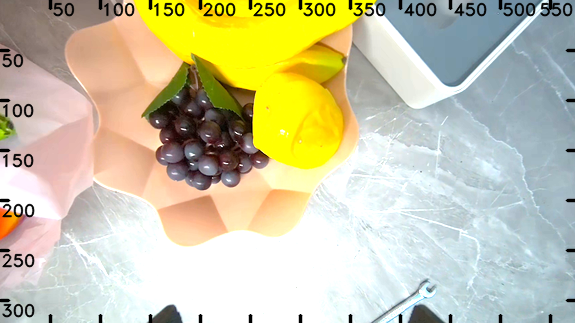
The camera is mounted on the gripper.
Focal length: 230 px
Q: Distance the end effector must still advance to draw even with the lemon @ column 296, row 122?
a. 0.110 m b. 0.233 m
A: a
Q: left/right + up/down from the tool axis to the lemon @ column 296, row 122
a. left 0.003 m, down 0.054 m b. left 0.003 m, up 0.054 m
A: b
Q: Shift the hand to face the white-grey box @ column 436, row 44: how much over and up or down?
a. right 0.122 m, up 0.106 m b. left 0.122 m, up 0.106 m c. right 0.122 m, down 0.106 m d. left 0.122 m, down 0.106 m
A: a
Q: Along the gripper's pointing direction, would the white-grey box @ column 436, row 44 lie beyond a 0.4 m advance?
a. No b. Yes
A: a
